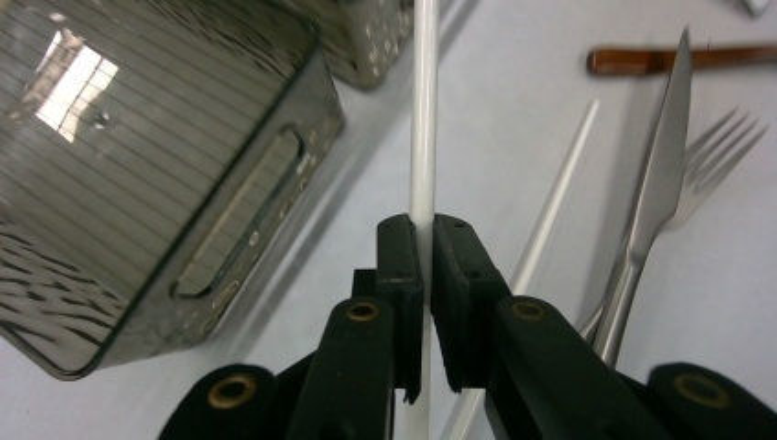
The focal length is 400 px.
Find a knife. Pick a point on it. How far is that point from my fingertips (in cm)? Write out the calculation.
Where the fingertips would meet: pixel (422, 246), depth ≈ 11.4 cm
Knife: pixel (656, 198), depth ≈ 19.4 cm
Forward = object depth - fingertip depth = 19.4 - 11.4 = 8.0 cm
Right of the fingertips ≈ 12.2 cm
Down from the fingertips ≈ -1.8 cm
Distance = √(forward² + right² + down²) = √(8.0² + 12.2² + (-1.8)²) = 14.7 cm
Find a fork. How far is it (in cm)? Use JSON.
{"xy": [724, 143], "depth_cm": 20.9}
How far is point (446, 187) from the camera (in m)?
0.215
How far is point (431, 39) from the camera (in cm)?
8.9
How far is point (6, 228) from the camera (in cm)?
22.4
